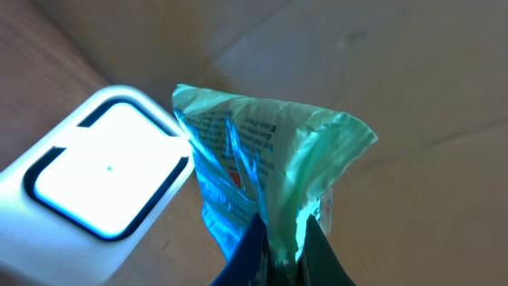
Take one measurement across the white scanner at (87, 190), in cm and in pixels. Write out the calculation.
True size: about 8.6 cm
Edges: (31, 147), (143, 234)
Size in the image = sqrt((143 - 31)^2 + (234 - 147)^2) = 142 px
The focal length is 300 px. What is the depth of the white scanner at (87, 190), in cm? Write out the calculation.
Depth = focal length * true size / size in the image = 300 * 8.6 / 142 = 18.2 cm
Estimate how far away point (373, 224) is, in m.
0.274
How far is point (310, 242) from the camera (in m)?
0.071
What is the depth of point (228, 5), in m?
0.214
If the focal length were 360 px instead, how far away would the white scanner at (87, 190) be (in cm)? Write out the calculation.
Depth = focal length * true size / size in the image = 360 * 8.6 / 142 = 21.8 cm
